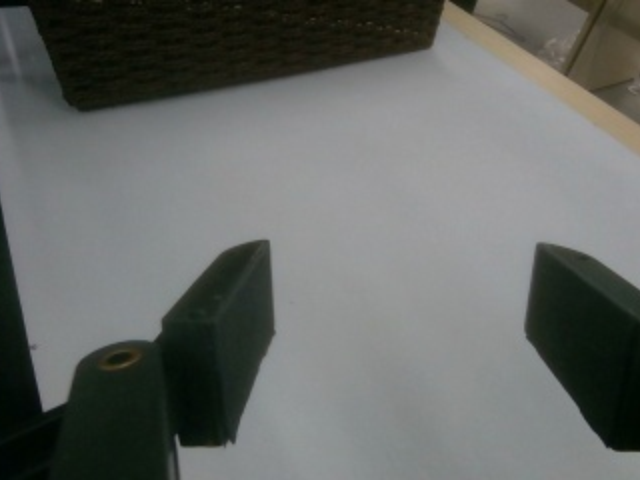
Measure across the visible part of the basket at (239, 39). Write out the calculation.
Real size ~ 30.0 cm
Opposite edges: (51, 56), (385, 56)
Size in pixels = 385 - 51 = 334 px
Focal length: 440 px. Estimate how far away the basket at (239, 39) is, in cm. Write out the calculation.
Distance = focal length * real size / size in pixels = 440 * 30.0 / 334 = 39.5 cm
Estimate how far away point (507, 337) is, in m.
0.26
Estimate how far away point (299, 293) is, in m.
0.27
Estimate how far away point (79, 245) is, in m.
0.27
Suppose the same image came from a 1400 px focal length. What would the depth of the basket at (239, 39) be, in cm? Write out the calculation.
Distance = focal length * real size / size in pixels = 1400 * 30.0 / 334 = 125.7 cm
